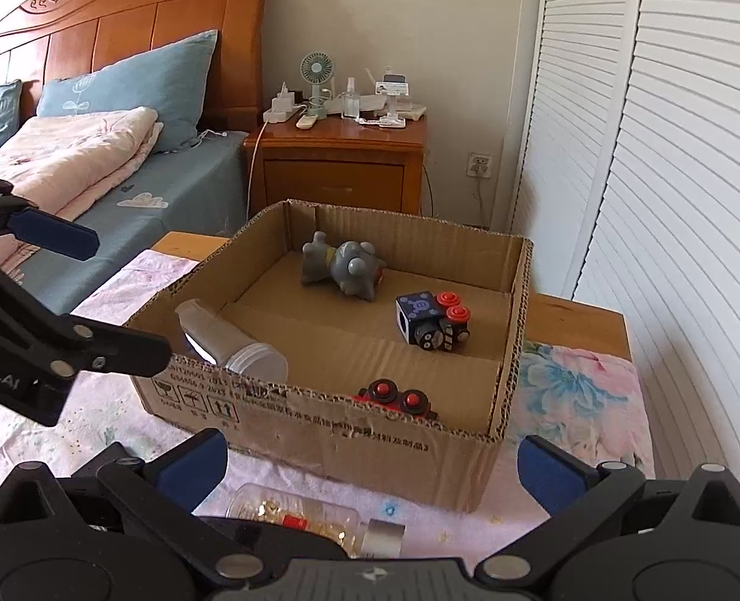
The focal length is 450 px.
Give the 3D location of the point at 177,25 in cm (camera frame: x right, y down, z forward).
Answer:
(-59.9, -87.1, 113.5)

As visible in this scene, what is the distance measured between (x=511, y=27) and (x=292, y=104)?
0.728 m

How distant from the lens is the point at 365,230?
0.446 meters

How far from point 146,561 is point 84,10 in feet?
5.942

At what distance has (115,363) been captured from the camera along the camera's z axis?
5.77 inches

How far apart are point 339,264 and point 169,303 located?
0.152 metres

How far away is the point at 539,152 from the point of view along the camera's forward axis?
1.177 m

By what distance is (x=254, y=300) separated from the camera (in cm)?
41.0

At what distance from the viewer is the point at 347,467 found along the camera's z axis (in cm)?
25.4

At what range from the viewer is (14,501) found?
5.7cm

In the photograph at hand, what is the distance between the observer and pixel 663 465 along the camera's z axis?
41.6 centimetres

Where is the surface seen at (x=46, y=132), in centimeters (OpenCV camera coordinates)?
(-91.7, -49.6, 98.6)

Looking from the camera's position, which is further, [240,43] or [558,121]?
[240,43]

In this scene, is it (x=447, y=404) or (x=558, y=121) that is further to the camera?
(x=558, y=121)

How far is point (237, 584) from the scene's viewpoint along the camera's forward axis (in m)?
0.050

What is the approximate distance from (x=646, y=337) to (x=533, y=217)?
2.539ft

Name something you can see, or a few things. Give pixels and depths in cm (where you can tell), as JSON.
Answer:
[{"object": "wooden nightstand", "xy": [338, 156], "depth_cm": 112.0}, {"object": "clear plastic jar", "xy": [234, 342]}, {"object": "red toy car", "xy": [395, 396]}, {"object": "shallow cardboard box", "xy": [328, 436], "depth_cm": 24.2}, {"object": "silver cap", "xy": [383, 539], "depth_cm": 20.1}]

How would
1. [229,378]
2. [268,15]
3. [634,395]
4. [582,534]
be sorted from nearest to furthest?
1. [582,534]
2. [229,378]
3. [634,395]
4. [268,15]
